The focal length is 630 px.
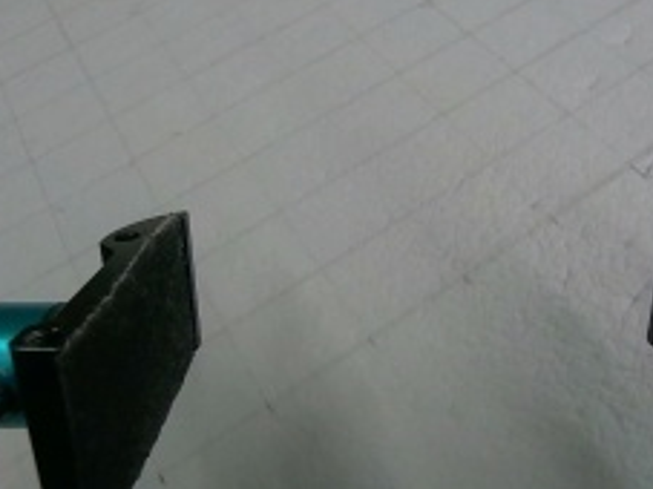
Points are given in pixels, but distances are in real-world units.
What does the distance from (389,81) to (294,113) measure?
0.03 m

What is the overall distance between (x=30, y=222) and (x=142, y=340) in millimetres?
96

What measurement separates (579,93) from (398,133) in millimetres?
46

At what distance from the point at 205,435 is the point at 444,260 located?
60 mm

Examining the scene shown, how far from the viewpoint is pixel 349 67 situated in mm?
171

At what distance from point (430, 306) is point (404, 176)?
3.5cm

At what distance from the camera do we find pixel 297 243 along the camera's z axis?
0.14 m

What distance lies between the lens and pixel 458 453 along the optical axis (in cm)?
11.2

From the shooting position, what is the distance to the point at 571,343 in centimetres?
11.9

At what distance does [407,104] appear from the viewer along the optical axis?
160mm

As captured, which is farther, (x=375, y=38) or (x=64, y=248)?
(x=375, y=38)

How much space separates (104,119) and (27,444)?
93 mm

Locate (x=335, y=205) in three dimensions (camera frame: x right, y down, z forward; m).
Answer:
(0.002, -0.009, 0.147)

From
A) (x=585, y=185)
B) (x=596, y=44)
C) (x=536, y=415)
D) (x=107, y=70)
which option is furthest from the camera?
(x=107, y=70)

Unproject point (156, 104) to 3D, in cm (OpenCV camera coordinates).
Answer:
(-4.7, -3.9, 17.7)

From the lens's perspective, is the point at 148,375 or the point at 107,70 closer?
the point at 148,375

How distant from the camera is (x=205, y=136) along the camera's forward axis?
167mm

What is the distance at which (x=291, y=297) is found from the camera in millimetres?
136

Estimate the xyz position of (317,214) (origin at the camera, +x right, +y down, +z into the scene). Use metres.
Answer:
(-0.002, -0.007, 0.147)

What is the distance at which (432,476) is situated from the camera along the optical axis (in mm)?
111

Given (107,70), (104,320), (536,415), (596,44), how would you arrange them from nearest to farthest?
(104,320) < (536,415) < (596,44) < (107,70)

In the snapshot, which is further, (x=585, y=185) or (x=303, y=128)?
(x=303, y=128)

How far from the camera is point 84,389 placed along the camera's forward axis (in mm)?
69
